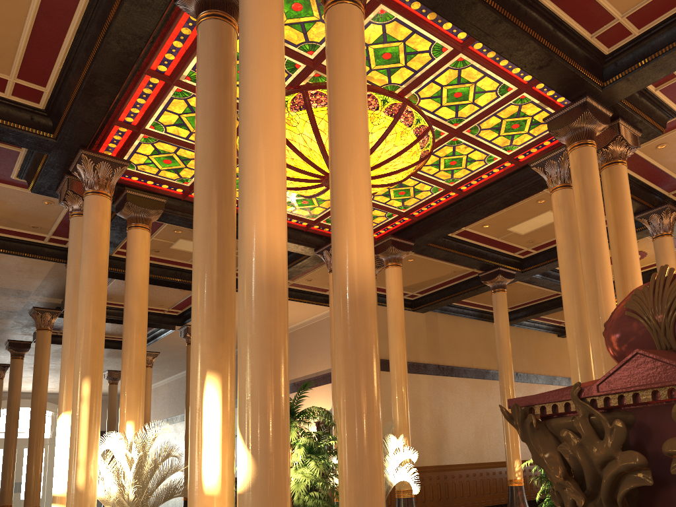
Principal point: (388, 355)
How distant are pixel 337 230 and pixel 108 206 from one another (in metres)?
5.10

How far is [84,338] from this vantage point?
25.0 ft

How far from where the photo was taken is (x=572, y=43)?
6.78 m

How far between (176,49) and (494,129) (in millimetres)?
4472

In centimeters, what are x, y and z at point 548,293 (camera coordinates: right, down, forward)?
(496, -187, 1725)

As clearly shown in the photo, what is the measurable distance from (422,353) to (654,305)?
53.6ft

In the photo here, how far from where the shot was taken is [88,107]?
7036 millimetres

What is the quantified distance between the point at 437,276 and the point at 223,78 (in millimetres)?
10519

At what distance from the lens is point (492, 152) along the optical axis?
907 centimetres

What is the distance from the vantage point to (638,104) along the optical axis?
25.9ft

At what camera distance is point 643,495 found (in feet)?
2.67

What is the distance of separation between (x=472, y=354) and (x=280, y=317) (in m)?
15.1

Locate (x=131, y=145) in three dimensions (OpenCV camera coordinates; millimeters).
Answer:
(-3699, -3056, 8344)

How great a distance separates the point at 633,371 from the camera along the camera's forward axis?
757 mm

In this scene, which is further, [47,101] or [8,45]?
[47,101]

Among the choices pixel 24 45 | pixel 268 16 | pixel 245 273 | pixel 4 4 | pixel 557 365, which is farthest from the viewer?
pixel 557 365

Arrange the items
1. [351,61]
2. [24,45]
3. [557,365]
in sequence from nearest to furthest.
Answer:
1. [351,61]
2. [24,45]
3. [557,365]

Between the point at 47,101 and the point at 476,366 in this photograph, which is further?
the point at 476,366

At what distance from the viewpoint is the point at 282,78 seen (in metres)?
4.38

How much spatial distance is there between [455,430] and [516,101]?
36.7ft

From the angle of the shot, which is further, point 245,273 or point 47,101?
point 47,101

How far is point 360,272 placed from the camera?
14.8 ft

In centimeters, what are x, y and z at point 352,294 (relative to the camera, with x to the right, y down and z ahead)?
(-25, -48, 448)
